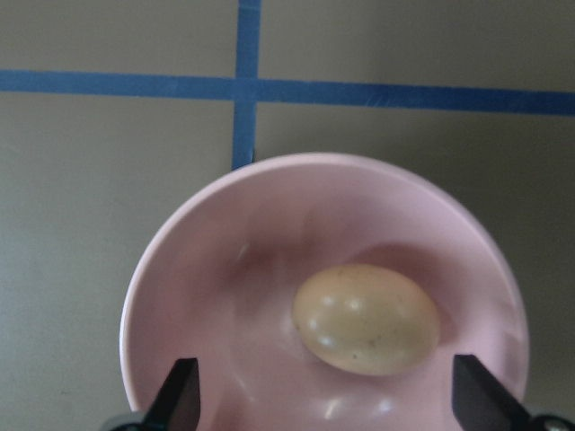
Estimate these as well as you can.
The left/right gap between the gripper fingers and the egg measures 0.015 metres to the right.
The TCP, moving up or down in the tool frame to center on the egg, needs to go 0.020 metres up.
